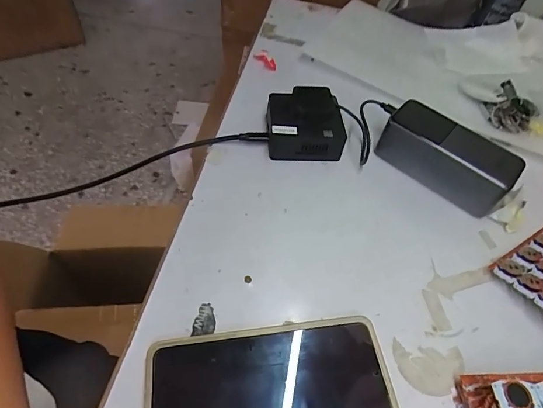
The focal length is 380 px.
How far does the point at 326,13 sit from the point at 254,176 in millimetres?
394

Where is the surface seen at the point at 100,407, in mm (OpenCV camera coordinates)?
(-115, 137, 254)

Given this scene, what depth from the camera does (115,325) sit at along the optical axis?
646 millimetres

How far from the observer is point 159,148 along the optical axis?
1497 millimetres

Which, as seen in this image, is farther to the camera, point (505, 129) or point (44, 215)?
point (44, 215)

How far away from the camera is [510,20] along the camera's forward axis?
22.15 inches

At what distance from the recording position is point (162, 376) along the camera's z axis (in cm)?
25.7

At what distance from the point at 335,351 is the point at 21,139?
5.037 ft

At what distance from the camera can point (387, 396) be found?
0.261 metres

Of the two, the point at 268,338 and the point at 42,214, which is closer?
the point at 268,338

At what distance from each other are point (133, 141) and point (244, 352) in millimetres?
1367

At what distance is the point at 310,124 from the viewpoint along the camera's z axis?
389 millimetres

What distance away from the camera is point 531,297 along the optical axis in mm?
315

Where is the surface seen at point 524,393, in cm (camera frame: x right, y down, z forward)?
(16.4, 12.3, 24.4)

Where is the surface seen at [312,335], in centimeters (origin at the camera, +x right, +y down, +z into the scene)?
(3.0, 9.8, 28.1)

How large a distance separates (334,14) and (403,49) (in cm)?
12.7

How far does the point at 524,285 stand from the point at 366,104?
230 mm

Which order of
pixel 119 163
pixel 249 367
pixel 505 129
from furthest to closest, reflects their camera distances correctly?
1. pixel 119 163
2. pixel 505 129
3. pixel 249 367

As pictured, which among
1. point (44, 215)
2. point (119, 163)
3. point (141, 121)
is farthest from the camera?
point (141, 121)

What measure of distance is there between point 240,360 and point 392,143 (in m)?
0.266

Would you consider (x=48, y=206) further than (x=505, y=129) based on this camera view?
Yes

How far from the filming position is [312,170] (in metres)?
0.400

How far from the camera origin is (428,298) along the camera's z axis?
0.323 metres
